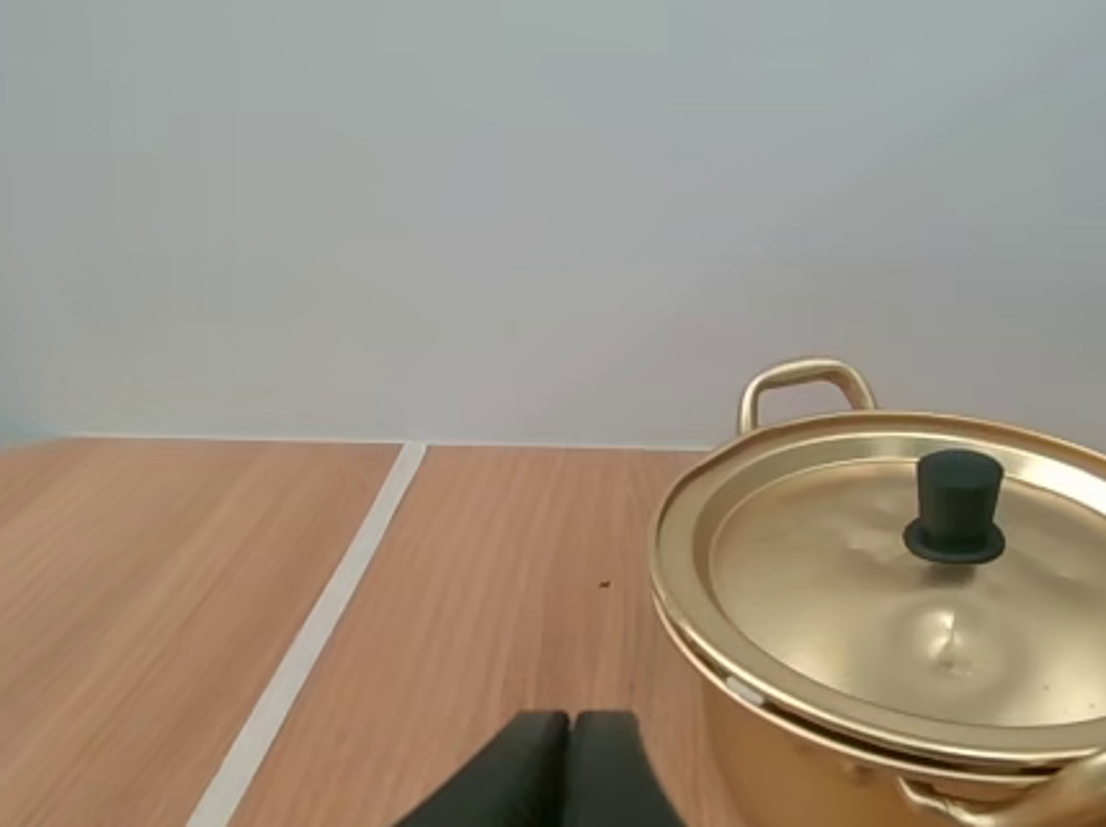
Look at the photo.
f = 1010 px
The overall length of the black knob works out to 31mm.
The physical width of the black knob comes out to 20mm.
Judging by eye, the pot is 255mm from the camera.
